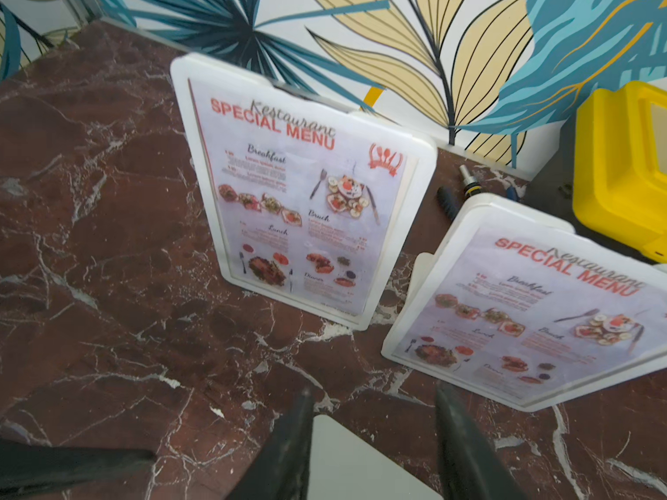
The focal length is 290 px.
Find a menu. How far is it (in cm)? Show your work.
Location: (307, 182)
Endpoints: (209, 172), (389, 224)
Size in the image = √((389 − 209)² + (224 − 172)²) = 187 px
Real size ≈ 14.3 cm
Depth = focal length × real size / size in the image = 290 × 14.3 / 187 = 22.2 cm
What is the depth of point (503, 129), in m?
0.461
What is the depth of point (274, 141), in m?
0.193
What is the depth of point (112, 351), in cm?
28.6
